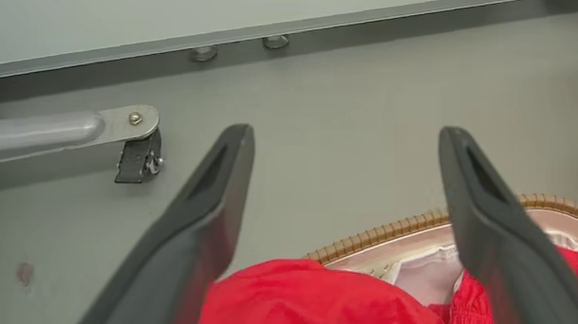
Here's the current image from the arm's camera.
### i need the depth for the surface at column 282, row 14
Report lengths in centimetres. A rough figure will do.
about 57cm

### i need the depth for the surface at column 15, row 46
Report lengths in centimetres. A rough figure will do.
about 54cm

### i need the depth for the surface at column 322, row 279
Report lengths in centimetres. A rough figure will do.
about 31cm

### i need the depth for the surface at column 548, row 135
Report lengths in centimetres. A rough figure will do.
about 56cm

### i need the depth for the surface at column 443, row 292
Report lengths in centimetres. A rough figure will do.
about 37cm

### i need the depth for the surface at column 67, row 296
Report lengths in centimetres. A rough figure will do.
about 49cm

